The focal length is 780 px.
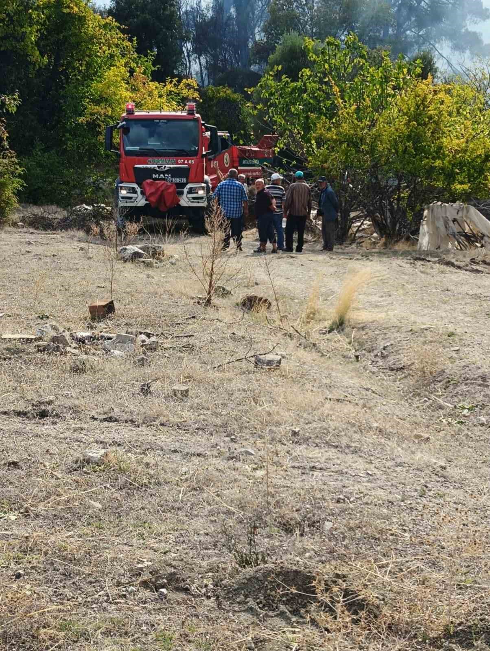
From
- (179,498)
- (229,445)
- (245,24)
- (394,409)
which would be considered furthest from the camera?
(245,24)

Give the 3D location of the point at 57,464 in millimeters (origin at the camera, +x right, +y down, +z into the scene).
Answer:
(-1105, 819, 4617)

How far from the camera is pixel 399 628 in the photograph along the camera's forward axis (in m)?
3.26

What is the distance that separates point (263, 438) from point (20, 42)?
2212cm

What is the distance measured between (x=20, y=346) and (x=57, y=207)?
17224 mm

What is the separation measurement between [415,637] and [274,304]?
7.07 meters

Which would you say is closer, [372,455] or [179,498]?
[179,498]

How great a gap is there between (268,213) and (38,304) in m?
7.45

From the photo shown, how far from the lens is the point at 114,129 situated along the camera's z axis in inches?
701

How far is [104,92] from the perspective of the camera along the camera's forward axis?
24891 mm

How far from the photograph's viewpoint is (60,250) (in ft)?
47.3

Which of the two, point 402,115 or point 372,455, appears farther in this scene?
point 402,115

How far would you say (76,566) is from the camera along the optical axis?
354cm

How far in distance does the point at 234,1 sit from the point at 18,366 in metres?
77.5

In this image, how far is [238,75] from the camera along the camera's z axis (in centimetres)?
5744

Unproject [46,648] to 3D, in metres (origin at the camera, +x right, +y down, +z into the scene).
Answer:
(-0.77, 1.25, 3.02)

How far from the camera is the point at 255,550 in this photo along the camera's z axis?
3.73 metres

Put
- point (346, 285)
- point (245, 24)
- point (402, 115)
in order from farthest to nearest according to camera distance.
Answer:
point (245, 24)
point (402, 115)
point (346, 285)

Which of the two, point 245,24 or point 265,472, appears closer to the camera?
point 265,472

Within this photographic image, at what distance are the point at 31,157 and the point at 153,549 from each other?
74.5 feet

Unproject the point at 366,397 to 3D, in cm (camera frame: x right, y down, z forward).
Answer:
(100, 59, 642)

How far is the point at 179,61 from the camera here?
43.9 metres

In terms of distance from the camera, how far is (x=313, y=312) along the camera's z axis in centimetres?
945
